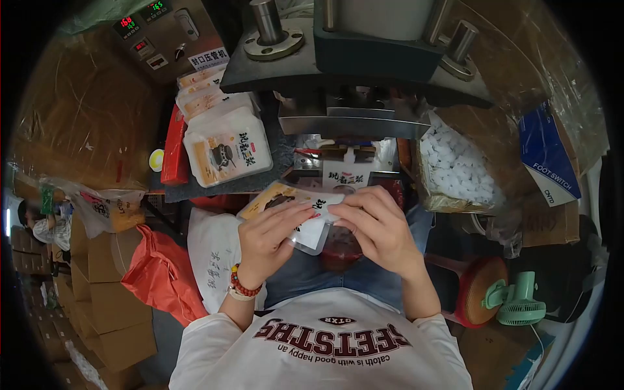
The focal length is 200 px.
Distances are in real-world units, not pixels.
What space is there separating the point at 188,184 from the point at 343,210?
379 mm

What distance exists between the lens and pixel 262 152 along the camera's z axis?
0.395 metres

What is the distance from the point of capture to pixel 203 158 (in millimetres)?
386

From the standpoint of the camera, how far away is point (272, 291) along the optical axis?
0.456 m

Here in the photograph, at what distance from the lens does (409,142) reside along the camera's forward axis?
1.270 ft

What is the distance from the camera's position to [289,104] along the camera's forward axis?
0.760 feet

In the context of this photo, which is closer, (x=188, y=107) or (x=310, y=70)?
(x=310, y=70)

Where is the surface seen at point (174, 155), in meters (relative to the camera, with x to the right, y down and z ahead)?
(-0.314, -0.106, 0.377)

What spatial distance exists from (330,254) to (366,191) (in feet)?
1.168

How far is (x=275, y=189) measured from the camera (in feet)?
1.150

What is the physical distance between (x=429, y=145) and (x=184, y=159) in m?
0.542

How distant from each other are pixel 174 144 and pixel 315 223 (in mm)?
390

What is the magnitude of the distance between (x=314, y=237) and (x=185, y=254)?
1.679ft

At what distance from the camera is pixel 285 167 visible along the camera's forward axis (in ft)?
1.330

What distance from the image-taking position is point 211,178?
39.9 centimetres

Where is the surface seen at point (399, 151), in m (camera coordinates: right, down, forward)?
(0.191, -0.107, 0.389)

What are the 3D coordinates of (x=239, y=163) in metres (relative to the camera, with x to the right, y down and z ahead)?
(-0.148, -0.079, 0.399)

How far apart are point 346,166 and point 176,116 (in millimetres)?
436

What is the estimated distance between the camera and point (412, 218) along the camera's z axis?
1.746 feet
